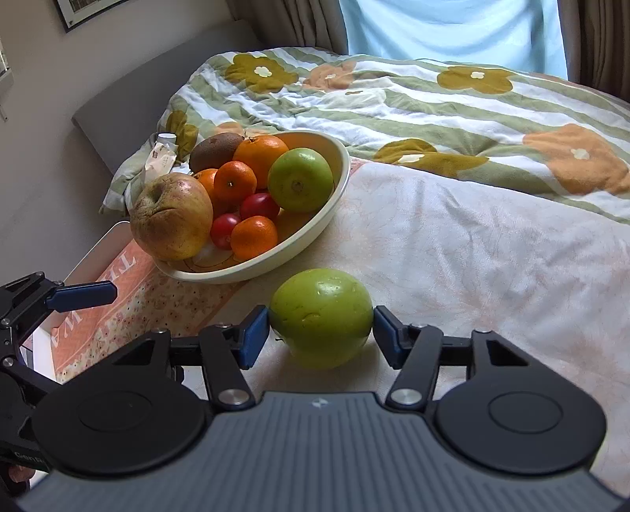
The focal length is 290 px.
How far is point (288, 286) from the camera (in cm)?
13.2
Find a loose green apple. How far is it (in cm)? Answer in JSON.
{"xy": [321, 315], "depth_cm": 11.9}
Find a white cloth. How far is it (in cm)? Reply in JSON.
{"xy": [473, 244], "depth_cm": 18.4}
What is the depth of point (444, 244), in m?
0.192
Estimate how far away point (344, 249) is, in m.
0.218
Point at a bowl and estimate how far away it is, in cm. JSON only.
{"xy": [340, 185], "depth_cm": 21.4}
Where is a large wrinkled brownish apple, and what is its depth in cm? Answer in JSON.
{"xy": [171, 217], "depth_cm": 19.2}
